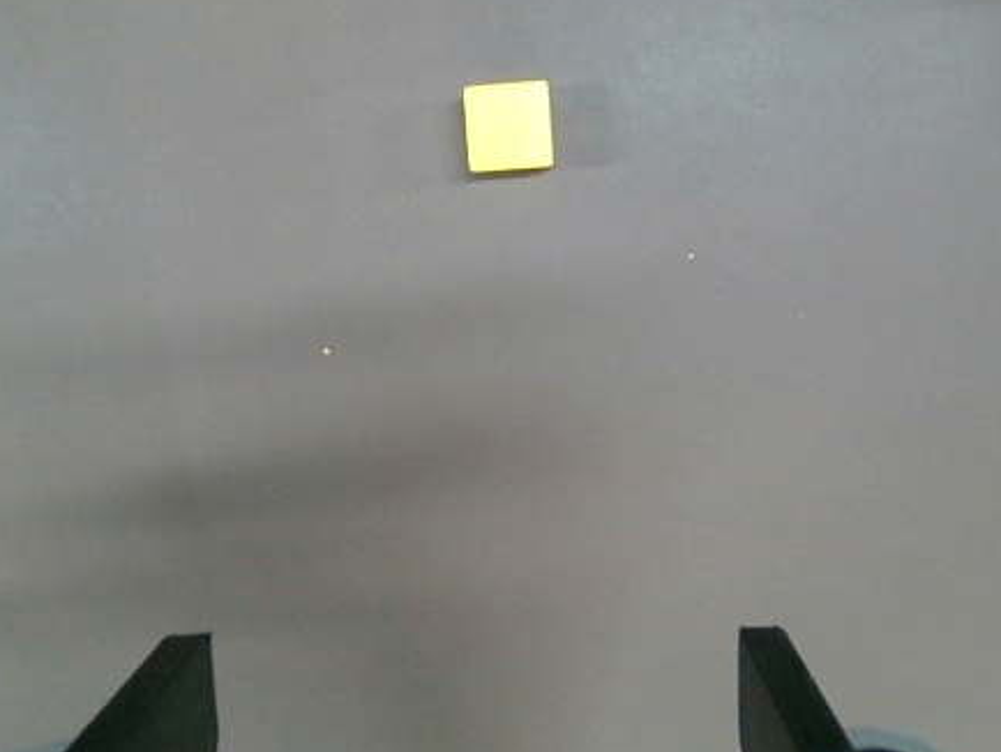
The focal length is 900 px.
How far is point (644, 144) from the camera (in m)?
0.562
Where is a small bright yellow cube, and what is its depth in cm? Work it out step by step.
Location: (508, 116)
Opposite edges: (465, 129), (551, 124)
Size in pixels = sqrt((551 - 465)^2 + (129 - 124)^2) = 86 px
Real size: about 5.0 cm
Depth = focal length * real size / size in pixels = 900 * 5.0 / 86 = 52.3 cm
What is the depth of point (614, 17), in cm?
55.0
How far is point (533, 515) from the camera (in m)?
0.606
